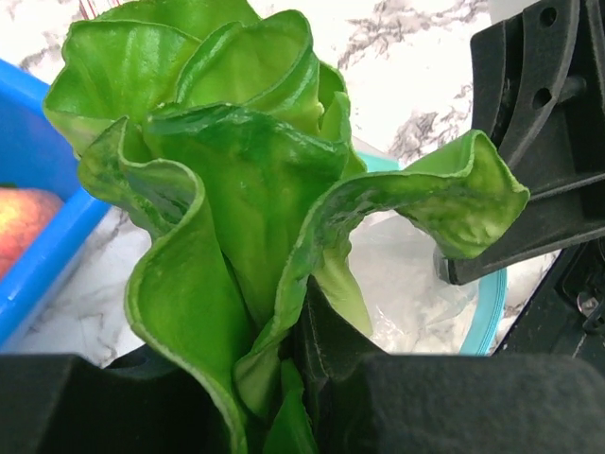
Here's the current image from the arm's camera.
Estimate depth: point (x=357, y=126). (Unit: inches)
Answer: ~17.1 inches
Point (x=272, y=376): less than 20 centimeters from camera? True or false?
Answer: true
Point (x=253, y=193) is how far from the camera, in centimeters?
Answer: ~8.9 centimeters
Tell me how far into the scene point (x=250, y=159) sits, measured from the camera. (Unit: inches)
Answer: ~3.4 inches
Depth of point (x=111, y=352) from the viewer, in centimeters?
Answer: ~28.3 centimeters
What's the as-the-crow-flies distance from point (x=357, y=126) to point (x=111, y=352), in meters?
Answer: ~0.313 meters
